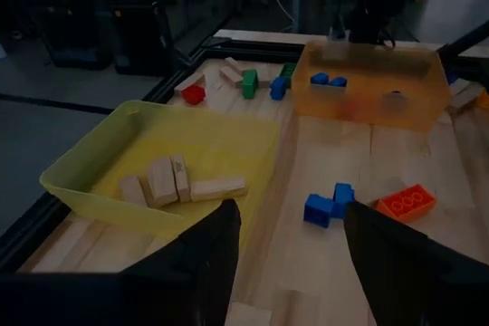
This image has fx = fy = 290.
Can you say whether moving the gripper left would take it away from the orange brick located at column 407, row 205?
A: Yes
B: No
-> A
Would moving the gripper to the right take it toward the yellow tray located at column 226, row 143?
A: No
B: Yes
-> A
If you start at the orange brick located at column 407, row 205 and move toward the yellow tray located at column 226, row 143 in the picture, do you go down or up?
A: up
B: down
-> A
Is the claw left of the wooden block located at column 228, row 186?
A: No
B: Yes
-> A
